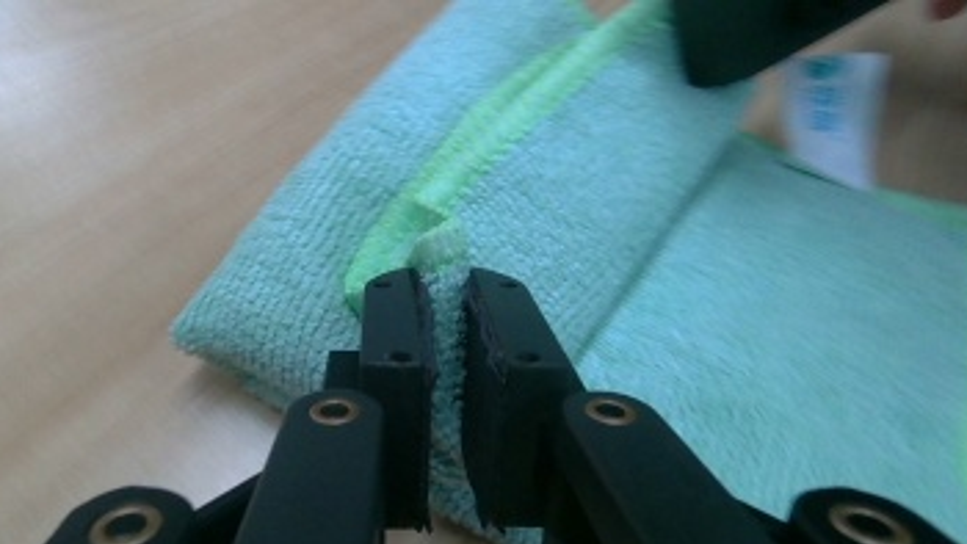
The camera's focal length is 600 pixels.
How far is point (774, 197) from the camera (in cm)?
15.1
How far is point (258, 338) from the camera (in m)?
0.10
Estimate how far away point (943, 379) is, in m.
0.12
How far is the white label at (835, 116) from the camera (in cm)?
17.9
